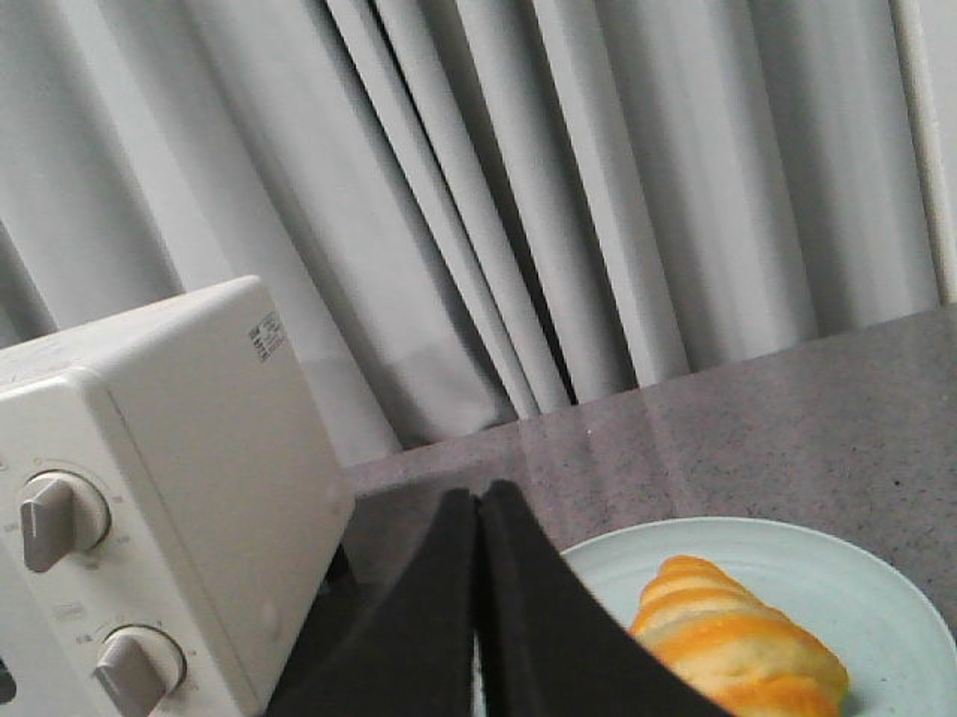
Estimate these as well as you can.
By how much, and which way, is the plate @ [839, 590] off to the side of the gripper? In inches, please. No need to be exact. 6 inches to the right
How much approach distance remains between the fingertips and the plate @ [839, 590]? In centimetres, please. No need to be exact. About 16 centimetres
